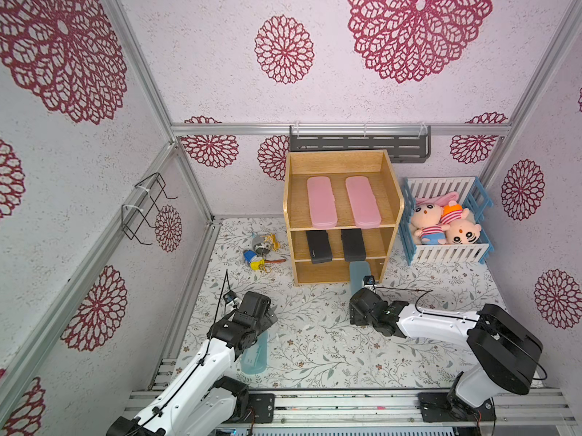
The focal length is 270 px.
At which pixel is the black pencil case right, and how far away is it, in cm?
(354, 236), 92.5 cm
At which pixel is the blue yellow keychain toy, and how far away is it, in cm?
(256, 262), 103.2 cm
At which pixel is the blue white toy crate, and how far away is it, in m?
(474, 196), 1.154 m
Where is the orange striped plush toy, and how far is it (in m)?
(459, 228), 1.015 m
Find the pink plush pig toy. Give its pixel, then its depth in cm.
(426, 214), 103.1 cm
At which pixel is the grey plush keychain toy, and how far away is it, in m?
(261, 247), 1.057 m
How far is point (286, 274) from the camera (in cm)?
104.7
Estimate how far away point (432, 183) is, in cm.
110.1
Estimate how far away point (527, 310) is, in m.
0.908
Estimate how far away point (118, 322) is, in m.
0.739
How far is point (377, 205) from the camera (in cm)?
80.7
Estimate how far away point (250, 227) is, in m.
1.200
